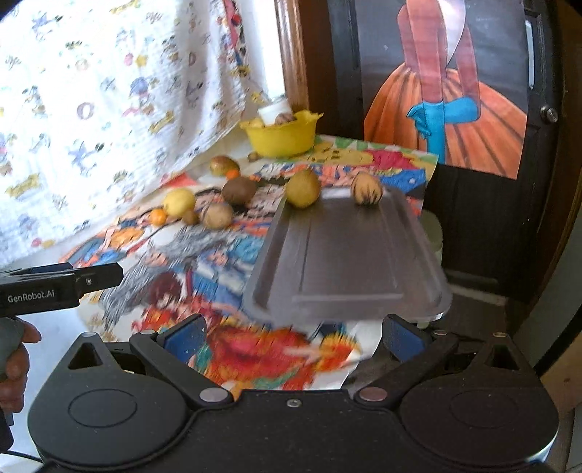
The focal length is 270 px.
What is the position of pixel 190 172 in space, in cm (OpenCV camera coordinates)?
(-24.9, -18.7, 61.8)

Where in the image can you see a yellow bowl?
(280, 136)

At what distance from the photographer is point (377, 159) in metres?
0.615

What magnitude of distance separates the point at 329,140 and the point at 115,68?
596mm

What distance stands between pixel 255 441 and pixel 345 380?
176 mm

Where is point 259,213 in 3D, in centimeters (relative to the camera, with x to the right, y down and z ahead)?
(-5.6, -5.9, 44.9)

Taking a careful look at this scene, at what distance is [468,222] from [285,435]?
1.097 m

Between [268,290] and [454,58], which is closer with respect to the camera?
[268,290]

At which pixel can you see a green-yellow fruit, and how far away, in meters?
[303,188], 0.423 meters

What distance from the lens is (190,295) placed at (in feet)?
0.952

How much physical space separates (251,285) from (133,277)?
0.177 metres

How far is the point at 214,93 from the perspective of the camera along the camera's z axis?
563mm

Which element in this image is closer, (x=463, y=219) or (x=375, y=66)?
(x=375, y=66)

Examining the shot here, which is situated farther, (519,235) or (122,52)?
(519,235)

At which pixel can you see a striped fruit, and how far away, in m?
(366, 189), 0.401 m

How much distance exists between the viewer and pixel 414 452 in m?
0.037

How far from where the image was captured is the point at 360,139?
3.051ft

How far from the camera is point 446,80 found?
25.73 inches

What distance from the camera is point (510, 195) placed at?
0.750m

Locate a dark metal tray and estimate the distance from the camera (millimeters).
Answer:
(349, 255), 325 millimeters

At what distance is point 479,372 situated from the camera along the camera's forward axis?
5.6cm
